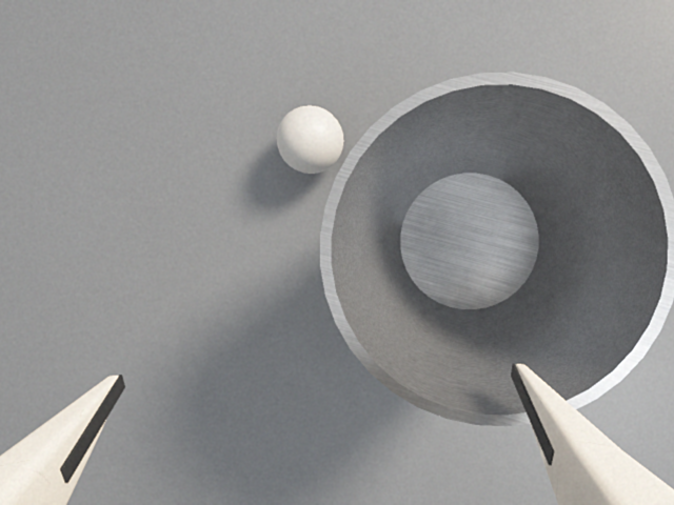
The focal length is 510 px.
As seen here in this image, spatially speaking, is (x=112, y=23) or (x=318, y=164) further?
(x=112, y=23)

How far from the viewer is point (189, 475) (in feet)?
0.792

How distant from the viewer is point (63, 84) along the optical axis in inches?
9.52

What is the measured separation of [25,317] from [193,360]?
0.083 meters

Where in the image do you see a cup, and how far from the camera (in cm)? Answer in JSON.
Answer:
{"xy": [499, 246], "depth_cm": 20.7}

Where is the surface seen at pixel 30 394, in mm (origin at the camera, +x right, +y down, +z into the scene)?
(-144, 67, 253)

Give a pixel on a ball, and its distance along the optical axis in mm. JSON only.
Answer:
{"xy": [310, 139], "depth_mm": 196}

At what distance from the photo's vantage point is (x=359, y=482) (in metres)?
0.227

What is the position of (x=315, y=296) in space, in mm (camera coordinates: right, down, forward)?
(-9, 19, 226)

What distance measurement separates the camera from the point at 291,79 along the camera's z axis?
22.3 cm

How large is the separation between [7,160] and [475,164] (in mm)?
213

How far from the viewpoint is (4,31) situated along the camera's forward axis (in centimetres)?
24.5

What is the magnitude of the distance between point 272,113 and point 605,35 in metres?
0.142

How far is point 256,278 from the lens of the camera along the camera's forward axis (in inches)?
9.07

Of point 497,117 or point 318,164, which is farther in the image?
point 318,164

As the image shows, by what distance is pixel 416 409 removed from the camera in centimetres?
22.1

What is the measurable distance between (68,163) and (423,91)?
0.606 ft

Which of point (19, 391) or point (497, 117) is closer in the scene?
point (497, 117)

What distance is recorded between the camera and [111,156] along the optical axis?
0.786ft
